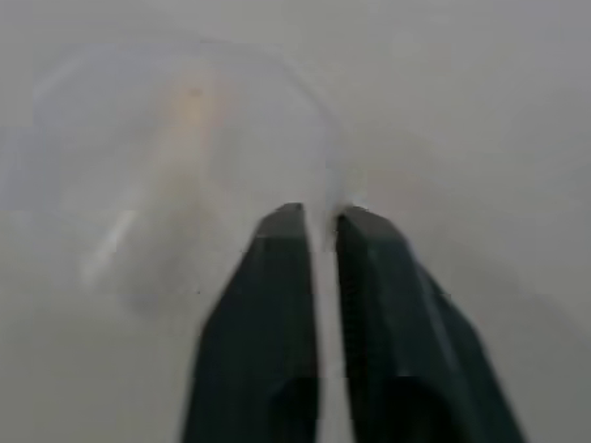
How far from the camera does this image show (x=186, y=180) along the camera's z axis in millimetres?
133

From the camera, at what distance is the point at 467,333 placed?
6.7 centimetres

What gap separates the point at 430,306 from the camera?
0.07 meters

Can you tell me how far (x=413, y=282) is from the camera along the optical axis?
7.1 cm

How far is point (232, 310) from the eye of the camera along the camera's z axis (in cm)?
6.9

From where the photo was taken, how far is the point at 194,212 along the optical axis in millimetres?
130

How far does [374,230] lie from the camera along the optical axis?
0.271 ft

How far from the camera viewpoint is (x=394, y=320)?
0.07 meters
